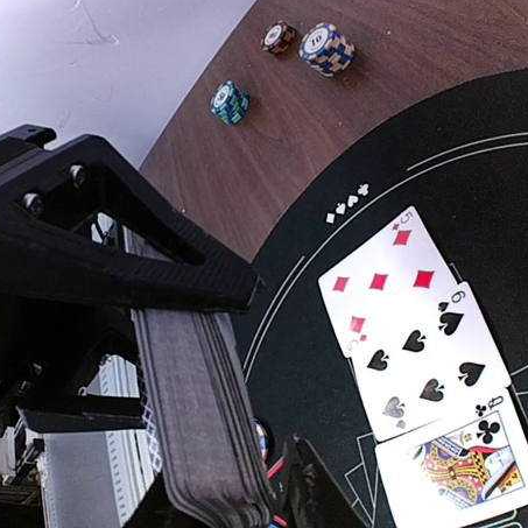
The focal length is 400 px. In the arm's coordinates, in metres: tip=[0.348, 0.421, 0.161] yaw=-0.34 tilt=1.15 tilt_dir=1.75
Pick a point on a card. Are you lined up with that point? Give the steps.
Card: pixel (463, 470)
Going straight down, the gripper lands at: (443, 431)
Gap right in the image ≈ 0.010 m
Gap up in the image ≈ -0.023 m
Image right, in the arm's axes = (cos(yaw), sin(yaw)) = (cos(-0.34), sin(-0.34)) = (0.943, -0.333)
Image up, in the arm's axes = (-sin(yaw), cos(yaw)) = (0.333, 0.943)
Move = gap right × image right + gap up × image up = 0.010 × (0.943, -0.333) + (-0.023) × (0.333, 0.943) = (0.002, -0.025) m
Target = tip + move = (0.348, 0.421) + (0.002, -0.025) = (0.350, 0.396) m
Distance to move = √(0.002² + (-0.025)²) = 0.025 m
Lined up (within 0.02 m)? 0.025 ≥ 0.02, so no
